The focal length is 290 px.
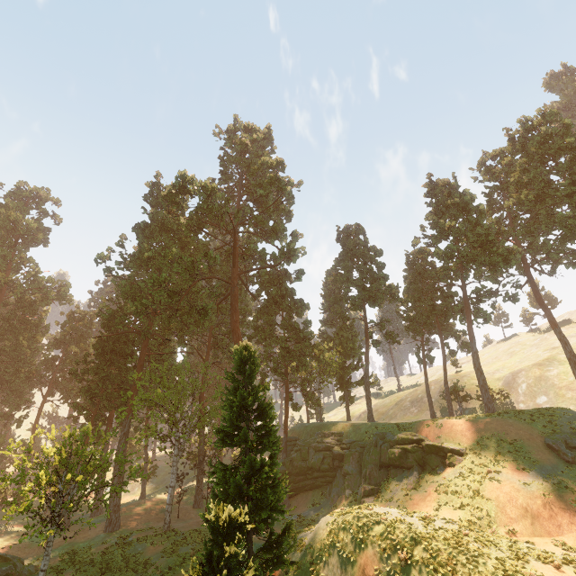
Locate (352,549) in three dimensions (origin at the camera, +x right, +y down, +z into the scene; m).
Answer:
(3.69, 14.99, 16.52)

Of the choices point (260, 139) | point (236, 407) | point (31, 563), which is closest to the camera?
point (236, 407)

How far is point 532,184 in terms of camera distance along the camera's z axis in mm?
35312

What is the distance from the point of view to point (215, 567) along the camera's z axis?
41.6ft

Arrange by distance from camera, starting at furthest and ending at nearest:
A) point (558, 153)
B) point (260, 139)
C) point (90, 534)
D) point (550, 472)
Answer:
point (260, 139) → point (558, 153) → point (90, 534) → point (550, 472)

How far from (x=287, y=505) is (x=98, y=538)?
1930 cm

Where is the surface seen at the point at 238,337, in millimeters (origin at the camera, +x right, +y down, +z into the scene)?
(-5272, 5368, 30953)

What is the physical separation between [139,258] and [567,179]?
4907cm

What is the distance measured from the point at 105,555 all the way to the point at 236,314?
23390 mm

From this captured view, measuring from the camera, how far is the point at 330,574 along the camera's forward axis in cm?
1628

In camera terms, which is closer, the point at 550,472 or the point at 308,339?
the point at 550,472

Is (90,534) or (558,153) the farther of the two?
(558,153)

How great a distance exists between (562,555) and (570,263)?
33.5m

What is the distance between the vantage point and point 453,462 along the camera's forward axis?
2398 centimetres

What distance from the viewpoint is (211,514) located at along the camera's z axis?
12.4m

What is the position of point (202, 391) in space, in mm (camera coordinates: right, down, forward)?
(-10846, 13118, 36344)

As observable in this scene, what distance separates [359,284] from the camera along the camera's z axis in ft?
135

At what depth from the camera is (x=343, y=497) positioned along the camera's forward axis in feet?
98.6

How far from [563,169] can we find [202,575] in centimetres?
4608

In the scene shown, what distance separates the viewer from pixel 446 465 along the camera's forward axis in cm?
2427

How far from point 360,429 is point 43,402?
49104 millimetres

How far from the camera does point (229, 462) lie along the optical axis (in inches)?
2215

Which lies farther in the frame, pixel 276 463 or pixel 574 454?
pixel 574 454
